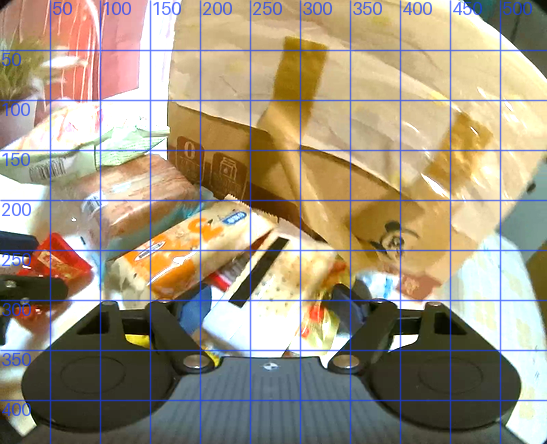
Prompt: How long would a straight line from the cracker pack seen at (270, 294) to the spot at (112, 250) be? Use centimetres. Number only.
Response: 10.4

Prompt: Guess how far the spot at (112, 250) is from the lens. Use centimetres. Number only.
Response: 14.1

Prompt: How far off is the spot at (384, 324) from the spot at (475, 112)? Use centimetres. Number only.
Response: 12.8

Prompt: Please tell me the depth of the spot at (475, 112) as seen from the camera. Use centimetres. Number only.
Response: 10.0

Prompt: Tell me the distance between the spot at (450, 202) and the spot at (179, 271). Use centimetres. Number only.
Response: 17.8

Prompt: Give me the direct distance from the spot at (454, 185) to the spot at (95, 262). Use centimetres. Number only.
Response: 24.7

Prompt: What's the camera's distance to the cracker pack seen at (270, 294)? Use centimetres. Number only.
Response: 14.2

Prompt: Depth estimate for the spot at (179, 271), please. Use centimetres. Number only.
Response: 14.4

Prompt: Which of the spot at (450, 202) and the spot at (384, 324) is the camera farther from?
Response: spot at (450, 202)

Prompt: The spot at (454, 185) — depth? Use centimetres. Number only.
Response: 13.0

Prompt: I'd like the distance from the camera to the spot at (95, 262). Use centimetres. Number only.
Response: 14.8

